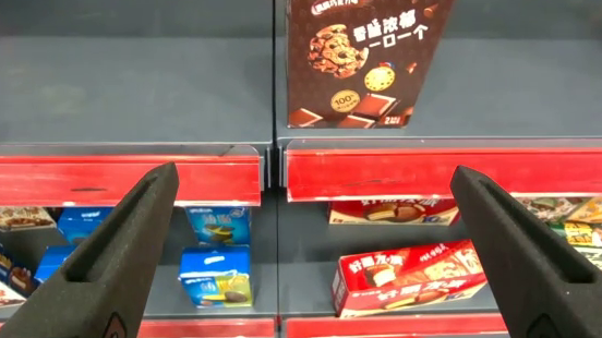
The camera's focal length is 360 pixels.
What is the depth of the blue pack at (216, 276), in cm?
49.9
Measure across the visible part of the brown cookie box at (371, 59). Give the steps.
True size ≈ 8.9 cm
Endpoints: (287, 59), (431, 59)
Size in the image = 431 - 287 = 144 px
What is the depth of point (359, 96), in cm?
24.2
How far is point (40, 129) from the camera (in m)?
0.264
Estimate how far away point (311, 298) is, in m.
0.612
